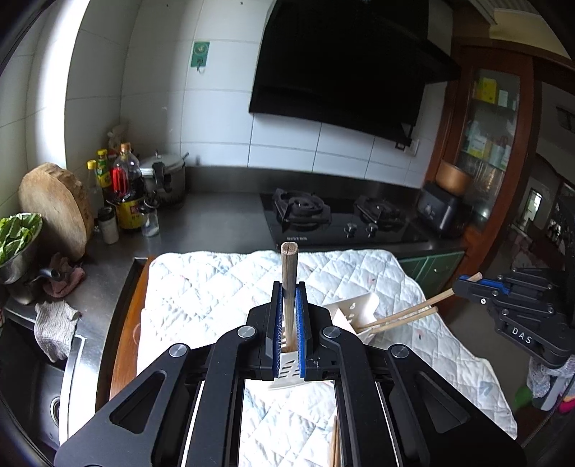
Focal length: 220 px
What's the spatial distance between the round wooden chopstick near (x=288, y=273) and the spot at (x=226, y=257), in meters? They're about 0.492 m apart.
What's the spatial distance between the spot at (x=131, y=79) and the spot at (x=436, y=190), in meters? They're about 1.588 m apart.
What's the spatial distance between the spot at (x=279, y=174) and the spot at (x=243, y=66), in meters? They're about 0.550 m apart.
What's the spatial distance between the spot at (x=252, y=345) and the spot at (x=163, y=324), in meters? They're about 0.387 m apart.
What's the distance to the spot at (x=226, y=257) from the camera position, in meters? About 0.569 m.
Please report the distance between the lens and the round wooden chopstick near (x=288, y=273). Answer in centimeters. Estimated at 10.9 cm.
